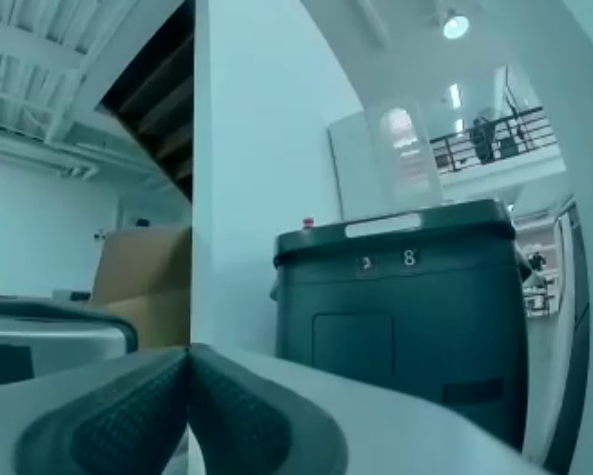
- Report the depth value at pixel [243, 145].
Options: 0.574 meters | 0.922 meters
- 0.922 meters
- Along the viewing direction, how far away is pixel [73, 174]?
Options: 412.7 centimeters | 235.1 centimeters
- 235.1 centimeters
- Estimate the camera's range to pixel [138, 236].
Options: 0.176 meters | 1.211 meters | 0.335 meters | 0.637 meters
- 0.637 meters
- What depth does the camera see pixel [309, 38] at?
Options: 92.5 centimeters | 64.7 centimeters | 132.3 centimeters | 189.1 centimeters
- 189.1 centimeters
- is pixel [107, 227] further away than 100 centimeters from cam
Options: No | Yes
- Yes
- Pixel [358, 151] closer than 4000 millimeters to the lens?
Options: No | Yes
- Yes
